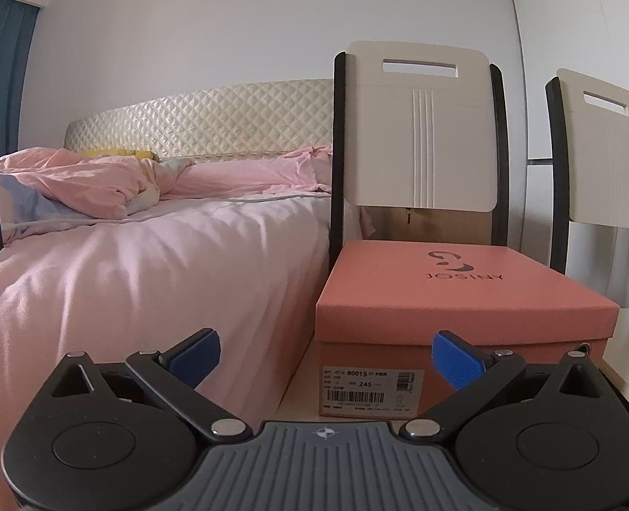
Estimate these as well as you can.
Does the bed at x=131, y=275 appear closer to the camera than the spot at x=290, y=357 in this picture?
Yep
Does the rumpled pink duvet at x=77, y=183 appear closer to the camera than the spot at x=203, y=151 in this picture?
Yep
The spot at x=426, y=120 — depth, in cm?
Roughly 54.7 centimeters
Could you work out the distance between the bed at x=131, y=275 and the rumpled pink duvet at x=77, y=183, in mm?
Roughly 488 millimeters
